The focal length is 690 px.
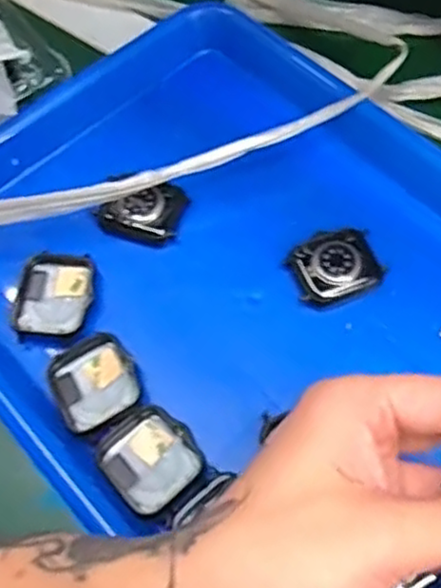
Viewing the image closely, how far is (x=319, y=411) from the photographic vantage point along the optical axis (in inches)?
9.43

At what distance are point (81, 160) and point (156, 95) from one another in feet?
0.198

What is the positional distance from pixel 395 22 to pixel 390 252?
18.4 cm

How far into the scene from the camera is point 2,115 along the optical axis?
1.236 ft

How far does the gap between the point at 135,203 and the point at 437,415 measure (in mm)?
202

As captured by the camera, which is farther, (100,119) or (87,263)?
(100,119)

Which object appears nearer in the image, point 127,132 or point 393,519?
point 393,519

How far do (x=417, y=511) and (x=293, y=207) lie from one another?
19.9 centimetres

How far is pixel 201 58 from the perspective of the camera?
0.419 m

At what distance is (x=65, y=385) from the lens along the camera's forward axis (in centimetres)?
34.0

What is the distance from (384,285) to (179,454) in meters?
0.131

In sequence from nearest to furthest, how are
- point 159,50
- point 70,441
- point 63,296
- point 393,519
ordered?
point 393,519, point 70,441, point 63,296, point 159,50

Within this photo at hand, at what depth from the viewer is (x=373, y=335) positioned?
347 mm

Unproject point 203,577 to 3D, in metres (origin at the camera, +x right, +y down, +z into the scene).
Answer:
(-0.005, 0.082, 0.214)

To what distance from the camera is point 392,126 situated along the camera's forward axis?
0.371 meters

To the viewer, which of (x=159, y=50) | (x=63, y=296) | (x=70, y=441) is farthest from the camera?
(x=159, y=50)

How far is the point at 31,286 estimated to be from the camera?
359 millimetres

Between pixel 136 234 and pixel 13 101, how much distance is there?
10.2 cm

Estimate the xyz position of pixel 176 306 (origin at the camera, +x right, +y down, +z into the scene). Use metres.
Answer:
(-0.022, 0.006, 0.355)

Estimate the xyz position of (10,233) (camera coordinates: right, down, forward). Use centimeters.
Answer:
(-10.9, -3.2, 36.6)

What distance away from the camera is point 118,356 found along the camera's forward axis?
0.343 m

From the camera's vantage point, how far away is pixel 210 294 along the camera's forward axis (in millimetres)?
358

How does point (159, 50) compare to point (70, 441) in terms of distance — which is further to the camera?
point (159, 50)
